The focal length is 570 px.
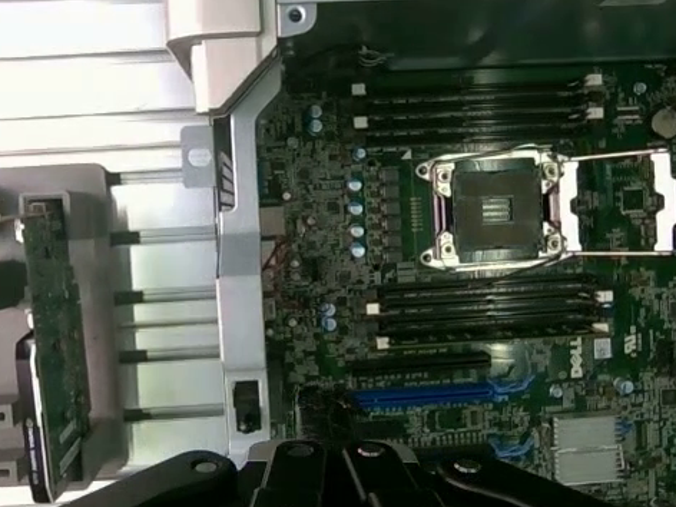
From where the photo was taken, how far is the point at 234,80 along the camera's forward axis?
0.678 feet

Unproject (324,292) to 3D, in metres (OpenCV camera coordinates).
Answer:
(-0.009, 0.025, 0.364)

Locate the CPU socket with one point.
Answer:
[493, 214]

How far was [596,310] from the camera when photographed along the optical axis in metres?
0.379

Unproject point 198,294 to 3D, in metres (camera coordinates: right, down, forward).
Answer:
(-0.094, 0.027, 0.376)

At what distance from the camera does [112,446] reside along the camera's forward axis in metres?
0.363

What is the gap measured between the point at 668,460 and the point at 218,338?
0.313m

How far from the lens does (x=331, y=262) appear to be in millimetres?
363

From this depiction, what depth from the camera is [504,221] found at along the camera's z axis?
0.371 metres

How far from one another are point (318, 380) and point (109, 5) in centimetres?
28.2

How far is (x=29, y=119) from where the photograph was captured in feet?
1.170

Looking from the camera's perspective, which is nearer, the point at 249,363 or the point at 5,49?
the point at 249,363

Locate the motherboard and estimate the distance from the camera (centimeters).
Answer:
(444, 394), 37.4 centimeters

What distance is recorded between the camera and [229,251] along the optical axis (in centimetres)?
21.6

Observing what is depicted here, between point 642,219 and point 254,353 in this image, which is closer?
point 254,353

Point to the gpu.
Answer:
(56, 348)

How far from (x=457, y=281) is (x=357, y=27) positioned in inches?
7.18

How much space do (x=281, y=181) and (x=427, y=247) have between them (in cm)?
10.3

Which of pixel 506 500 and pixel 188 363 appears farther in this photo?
pixel 188 363

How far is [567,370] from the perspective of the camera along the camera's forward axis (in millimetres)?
383
